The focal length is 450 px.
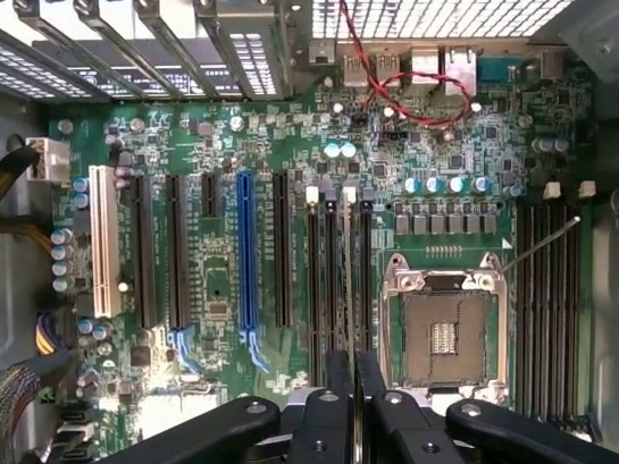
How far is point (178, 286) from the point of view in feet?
0.86

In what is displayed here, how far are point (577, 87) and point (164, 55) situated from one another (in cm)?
23.5

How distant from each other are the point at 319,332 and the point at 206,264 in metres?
0.08

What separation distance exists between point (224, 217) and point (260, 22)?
13.1cm

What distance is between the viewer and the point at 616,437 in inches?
9.76

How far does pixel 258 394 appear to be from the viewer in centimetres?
27.0

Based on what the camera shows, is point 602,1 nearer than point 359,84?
Yes

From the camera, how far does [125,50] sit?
0.615ft

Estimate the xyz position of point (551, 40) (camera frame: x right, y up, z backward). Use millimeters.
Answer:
(126, 100, -229)

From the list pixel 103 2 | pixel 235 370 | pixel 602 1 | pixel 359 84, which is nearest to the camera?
pixel 103 2

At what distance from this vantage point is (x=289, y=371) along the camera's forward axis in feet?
0.88

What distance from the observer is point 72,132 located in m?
0.27

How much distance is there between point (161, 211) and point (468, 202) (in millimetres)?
182

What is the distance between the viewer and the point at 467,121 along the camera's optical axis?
0.27 meters

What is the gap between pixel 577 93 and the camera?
266 millimetres

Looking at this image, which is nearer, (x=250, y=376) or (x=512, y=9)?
(x=512, y=9)

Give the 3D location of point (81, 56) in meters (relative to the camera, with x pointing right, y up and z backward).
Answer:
(-0.098, 0.076, -0.193)

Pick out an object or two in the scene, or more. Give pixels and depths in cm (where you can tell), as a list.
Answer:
- bare CPU socket (445, 330): 26.7 cm
- ram (348, 270)
